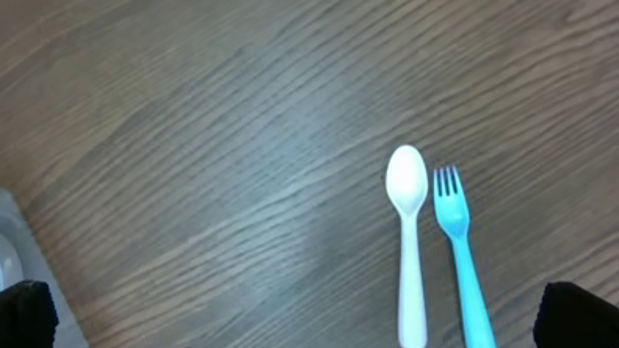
To reach the blue fork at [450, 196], the hand has to go right.
The white spoon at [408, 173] lies roughly 32.4 cm from the fingertips.
Measured from the camera, the blue fork is 40.2 cm away.
